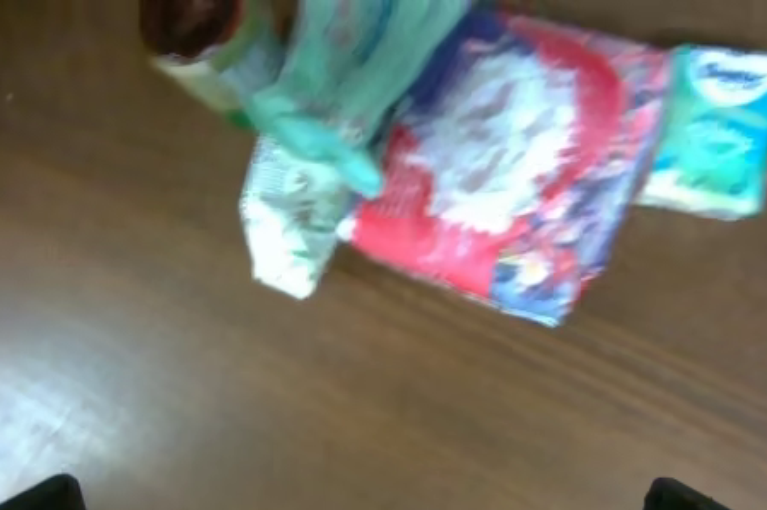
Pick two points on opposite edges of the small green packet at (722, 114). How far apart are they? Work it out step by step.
Real size ~ 7.9 cm
Edges: (698, 214), (739, 51)
Apparent size = sqrt((739 - 698)**2 + (214 - 51)**2) = 168 px
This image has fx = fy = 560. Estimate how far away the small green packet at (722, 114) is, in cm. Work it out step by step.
Depth = focal length * real size / apparent size = 560 * 7.9 / 168 = 26.3 cm
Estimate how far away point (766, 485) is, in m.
0.265
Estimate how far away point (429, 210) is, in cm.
26.2
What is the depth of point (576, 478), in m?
0.290
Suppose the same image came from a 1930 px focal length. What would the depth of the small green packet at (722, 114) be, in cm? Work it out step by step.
Depth = focal length * real size / apparent size = 1930 * 7.9 / 168 = 90.8 cm
